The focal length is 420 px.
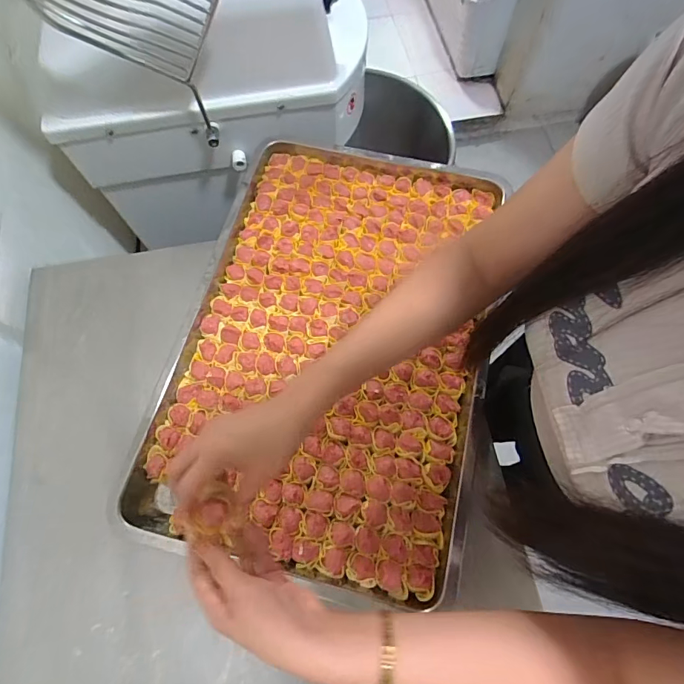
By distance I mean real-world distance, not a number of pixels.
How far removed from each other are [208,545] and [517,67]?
1.70 m

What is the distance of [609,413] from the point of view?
0.23 m

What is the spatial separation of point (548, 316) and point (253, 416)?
0.23 metres

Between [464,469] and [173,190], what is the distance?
692mm

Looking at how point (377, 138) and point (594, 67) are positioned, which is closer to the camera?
point (377, 138)

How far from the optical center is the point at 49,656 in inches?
17.52

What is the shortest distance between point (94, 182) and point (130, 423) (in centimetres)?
44.7

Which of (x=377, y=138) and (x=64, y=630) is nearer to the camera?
(x=64, y=630)

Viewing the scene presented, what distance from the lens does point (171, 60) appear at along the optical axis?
0.55 m

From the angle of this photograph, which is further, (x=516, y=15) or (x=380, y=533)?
(x=516, y=15)

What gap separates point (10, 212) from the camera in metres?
0.59

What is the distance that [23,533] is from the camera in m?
0.49

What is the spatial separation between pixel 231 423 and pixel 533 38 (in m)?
1.59

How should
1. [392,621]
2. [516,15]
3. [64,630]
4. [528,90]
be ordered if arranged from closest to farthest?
[392,621]
[64,630]
[516,15]
[528,90]

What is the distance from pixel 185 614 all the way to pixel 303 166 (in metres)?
0.61

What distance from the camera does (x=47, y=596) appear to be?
1.523ft

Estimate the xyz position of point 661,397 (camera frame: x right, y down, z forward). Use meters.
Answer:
(0.156, 0.027, 0.205)

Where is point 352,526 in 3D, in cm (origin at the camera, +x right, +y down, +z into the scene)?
(1.1, 20.7, 47.1)

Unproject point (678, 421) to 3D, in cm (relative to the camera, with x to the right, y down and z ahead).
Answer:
(15.8, 3.7, 19.7)

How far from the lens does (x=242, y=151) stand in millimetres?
720

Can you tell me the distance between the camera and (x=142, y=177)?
73.9 cm

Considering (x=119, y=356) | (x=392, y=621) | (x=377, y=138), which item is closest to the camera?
(x=392, y=621)

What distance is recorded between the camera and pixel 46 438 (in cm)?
53.9
